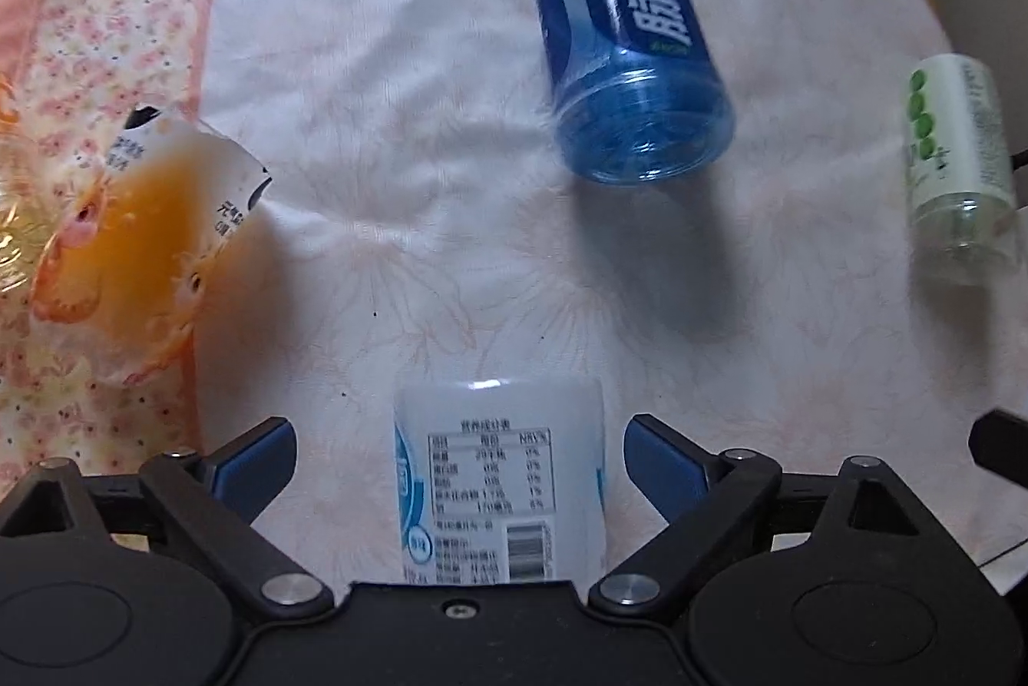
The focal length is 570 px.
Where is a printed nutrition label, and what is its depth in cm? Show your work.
Pixel: (487, 469)
Edges: (431, 475), (552, 467)
Span in the image = sqrt((552 - 431)^2 + (475 - 467)^2) = 121 px
Real span ≈ 3.0 cm
Distance = focal length * real span / span in the image = 570 * 3.0 / 121 = 14.1 cm
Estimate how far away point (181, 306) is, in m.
0.164
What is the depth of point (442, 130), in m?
0.218
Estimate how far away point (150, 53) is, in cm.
22.0
